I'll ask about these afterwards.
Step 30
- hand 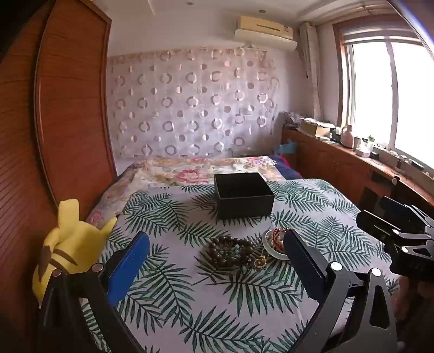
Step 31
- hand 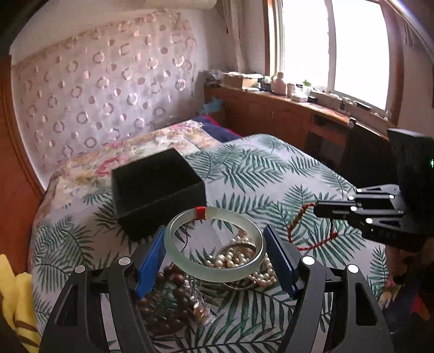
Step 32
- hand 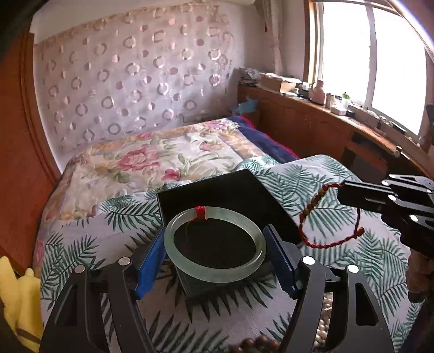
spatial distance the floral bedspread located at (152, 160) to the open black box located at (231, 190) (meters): 0.8
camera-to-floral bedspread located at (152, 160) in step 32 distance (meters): 0.9
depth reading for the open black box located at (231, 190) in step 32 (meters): 0.2
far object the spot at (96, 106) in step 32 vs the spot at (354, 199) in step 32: spot at (96, 106) in step 32
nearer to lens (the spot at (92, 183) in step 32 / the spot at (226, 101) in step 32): spot at (92, 183) in step 32
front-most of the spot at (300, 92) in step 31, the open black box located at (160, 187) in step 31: open black box located at (160, 187) in step 31
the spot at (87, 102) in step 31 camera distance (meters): 1.2
